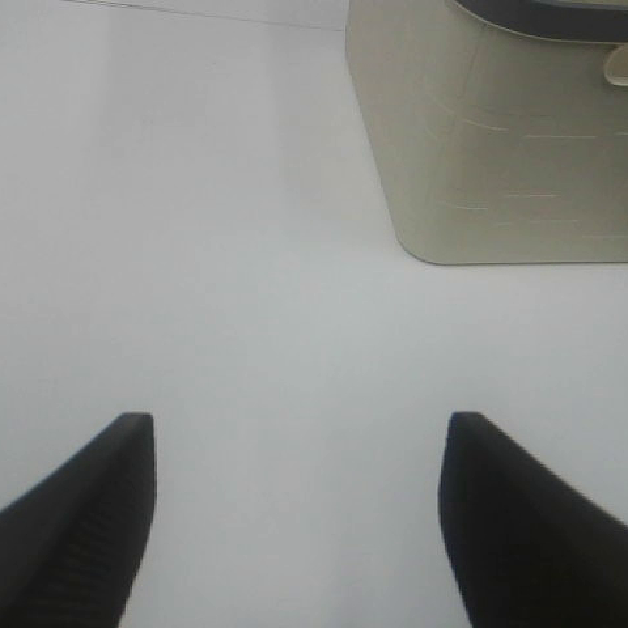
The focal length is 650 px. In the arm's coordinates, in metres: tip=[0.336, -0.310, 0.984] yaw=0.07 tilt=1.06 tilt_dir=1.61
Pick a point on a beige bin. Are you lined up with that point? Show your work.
Beige bin: pixel (523, 131)
Where the gripper would land if lowered straight down: below the picture
Error right in the picture ≈ 0.141 m
Error up in the picture ≈ 0.260 m
Picture right, in the arm's axes = (cos(yaw), sin(yaw)) = (cos(0.07), sin(0.07)) = (0.998, 0.070)
Picture up, in the arm's axes = (-sin(yaw), cos(yaw)) = (-0.070, 0.998)
Move = error right × picture right + error up × picture up = 0.141 × (0.998, 0.070) + 0.260 × (-0.070, 0.998) = (0.123, 0.269) m
Target = tip + move = (0.336, -0.310) + (0.123, 0.269) = (0.459, -0.041) m
Distance to move = √(0.123² + 0.269²) = 0.296 m
Lined up (within 0.02 m)? 0.296 ≥ 0.02, so no
